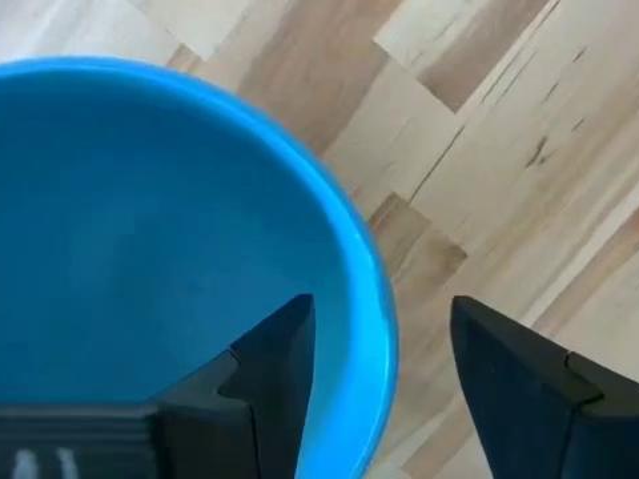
- Camera distance of the blue bowl at [123, 228]? In millimetres, please. Digits only.
= 170
- What's the z-distance of point [470, 229] from the camera? In millimetres, please. Digits only.
= 177
- Work out how far point [527, 93] is from the camera's viewpoint. In millimetres, please. Digits only.
= 168
- What's the as-the-crow-flies distance from the blue bowl at [123, 228] to point [527, 93]? In millimetres, please. Digits only.
= 168
